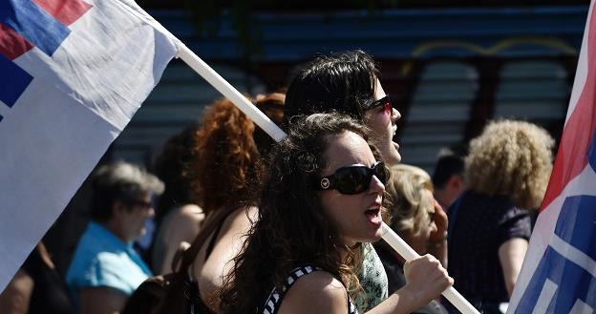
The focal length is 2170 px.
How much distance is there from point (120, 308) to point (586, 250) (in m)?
4.49

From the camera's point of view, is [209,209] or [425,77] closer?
[209,209]

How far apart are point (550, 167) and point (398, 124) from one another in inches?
320

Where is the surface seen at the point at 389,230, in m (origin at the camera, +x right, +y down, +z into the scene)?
(0.22, 0.18, 5.29)

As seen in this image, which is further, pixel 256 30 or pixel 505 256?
pixel 256 30

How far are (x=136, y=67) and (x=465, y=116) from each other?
11.7 meters

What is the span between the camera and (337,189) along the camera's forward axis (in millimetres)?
4707

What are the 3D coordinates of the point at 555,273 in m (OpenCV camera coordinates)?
(0.61, 0.28, 5.17)

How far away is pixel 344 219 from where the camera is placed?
4744mm

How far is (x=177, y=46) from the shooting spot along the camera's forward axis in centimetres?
567

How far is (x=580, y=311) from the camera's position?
5069 millimetres

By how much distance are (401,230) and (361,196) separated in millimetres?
2691

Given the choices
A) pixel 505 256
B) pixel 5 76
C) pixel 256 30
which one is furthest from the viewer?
pixel 256 30

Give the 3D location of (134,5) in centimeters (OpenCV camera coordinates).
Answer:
(-43, -40, 572)

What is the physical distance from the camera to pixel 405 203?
300 inches

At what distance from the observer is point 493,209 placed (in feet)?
29.3

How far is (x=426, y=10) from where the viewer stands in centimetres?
1663

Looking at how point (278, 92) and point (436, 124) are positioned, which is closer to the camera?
point (278, 92)

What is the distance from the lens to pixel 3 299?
28.4ft

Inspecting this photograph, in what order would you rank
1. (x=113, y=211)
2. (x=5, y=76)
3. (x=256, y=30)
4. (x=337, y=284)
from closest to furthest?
1. (x=337, y=284)
2. (x=5, y=76)
3. (x=113, y=211)
4. (x=256, y=30)

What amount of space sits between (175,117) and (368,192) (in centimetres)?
1218

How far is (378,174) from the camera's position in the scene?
4.87 meters

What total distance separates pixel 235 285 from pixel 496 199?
4.31 m
